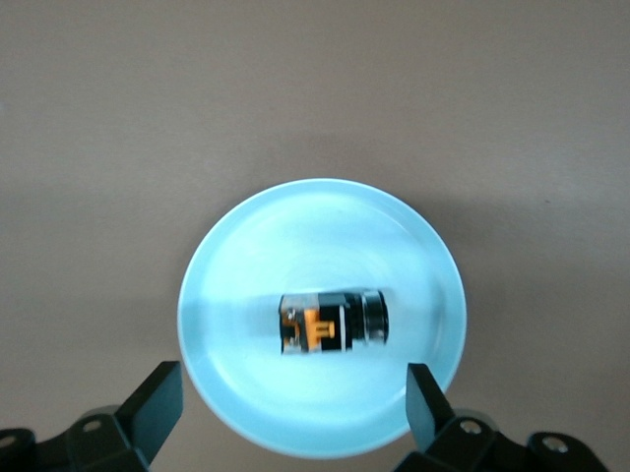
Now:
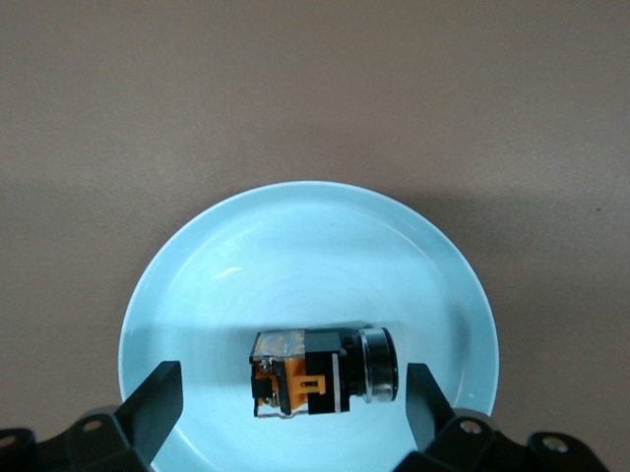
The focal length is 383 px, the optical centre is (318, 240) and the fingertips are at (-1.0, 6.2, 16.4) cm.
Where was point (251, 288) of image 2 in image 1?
[277, 261]
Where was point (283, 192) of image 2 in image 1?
[302, 187]
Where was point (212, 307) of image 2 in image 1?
[245, 277]
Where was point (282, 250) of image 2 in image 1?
[300, 231]
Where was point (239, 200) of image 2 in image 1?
[268, 193]
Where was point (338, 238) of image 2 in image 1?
[344, 223]
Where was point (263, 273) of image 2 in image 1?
[286, 250]
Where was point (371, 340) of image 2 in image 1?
[369, 300]
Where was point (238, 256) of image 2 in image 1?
[267, 236]
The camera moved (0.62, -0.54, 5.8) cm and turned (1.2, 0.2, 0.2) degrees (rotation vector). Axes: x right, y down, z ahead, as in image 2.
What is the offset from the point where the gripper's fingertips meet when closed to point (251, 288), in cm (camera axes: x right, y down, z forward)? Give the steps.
Match in image 1: (277, 261)
Lens distortion: small
With the camera's turn undone = (277, 261) rotated by (-1.2, -0.2, -0.2) degrees = (276, 269)
Parallax in x = 276 - 251 = 25 px
Pixels from centre = 276 - 318 = -42 px
Depth = (focal length × move right - pixels from centre × move ahead) / parallax = (383 × 0.62 - (-42) × 5.8) / 25 = (237.46 - (-243.6)) / 25 = 481.06 / 25 = 19.2 cm
Right of the camera = (x - centre x) × depth / focal length = (251 - 318) × 19.2 / 383 = -3.4 cm
Down from the camera = (y - centre y) × depth / focal length = (288 - 240) × 19.2 / 383 = 2.4 cm
Offset = (right, down, depth) - fingertips = (-3.4, 2.4, 19.2) - (-1.0, 6.2, 16.4) = (-2.4, -3.8, 2.8) cm
Between the fingers? no
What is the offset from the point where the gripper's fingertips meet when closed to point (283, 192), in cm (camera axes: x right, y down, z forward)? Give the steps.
Match in image 1: (302, 187)
Lens distortion: small
With the camera's turn undone = (302, 187) rotated by (-1.2, -0.2, -0.2) degrees = (301, 195)
Parallax in x = 301 - 283 = 18 px
Pixels from centre = 301 - 318 = -17 px
Depth = (focal length × move right - pixels from centre × move ahead) / parallax = (383 × 0.62 - (-17) × 5.8) / 18 = (237.46 - (-98.6)) / 18 = 336.06 / 18 = 18.7 cm
Right of the camera = (x - centre x) × depth / focal length = (283 - 318) × 18.7 / 383 = -1.7 cm
Down from the camera = (y - centre y) × depth / focal length = (192 - 240) × 18.7 / 383 = -2.3 cm
Offset = (right, down, depth) - fingertips = (-1.7, -2.3, 18.7) - (-1.0, 6.2, 16.4) = (-0.7, -8.5, 2.3) cm
Between the fingers? no
